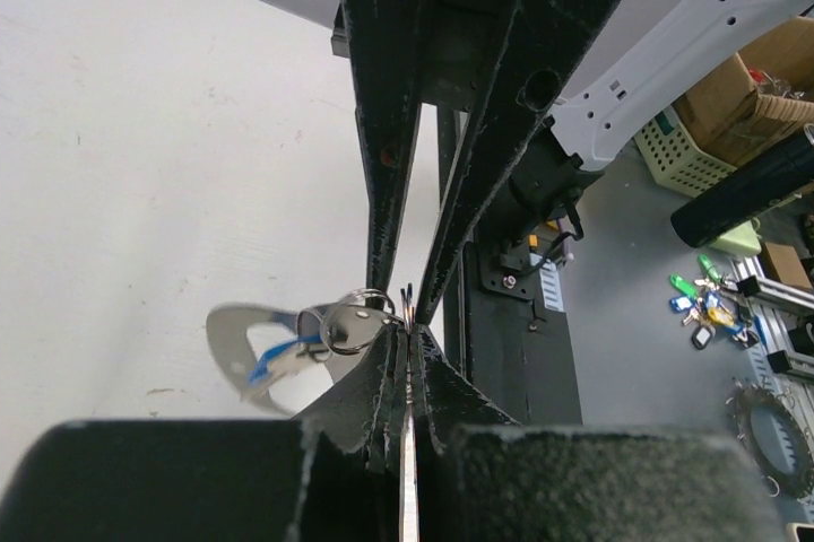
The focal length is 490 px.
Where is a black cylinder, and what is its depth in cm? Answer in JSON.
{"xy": [805, 155], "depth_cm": 62.0}
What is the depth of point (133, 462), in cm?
3.2
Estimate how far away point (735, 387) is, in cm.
64.3
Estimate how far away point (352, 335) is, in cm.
15.3
